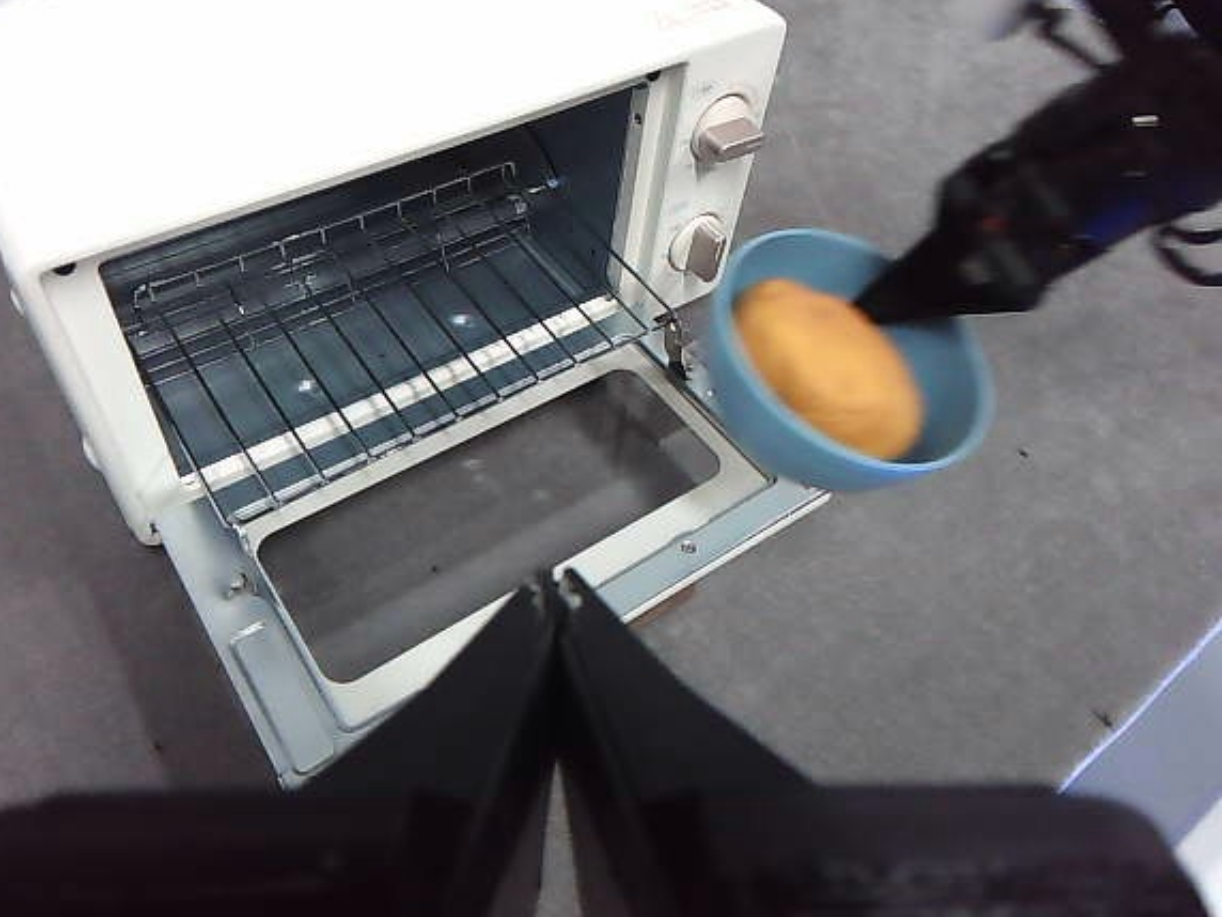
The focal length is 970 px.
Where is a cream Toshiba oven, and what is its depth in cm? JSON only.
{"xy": [432, 142], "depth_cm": 39.6}
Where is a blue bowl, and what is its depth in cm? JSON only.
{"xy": [821, 259], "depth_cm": 46.8}
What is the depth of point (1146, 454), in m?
0.575
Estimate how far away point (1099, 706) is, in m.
0.468
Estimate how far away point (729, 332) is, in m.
0.412
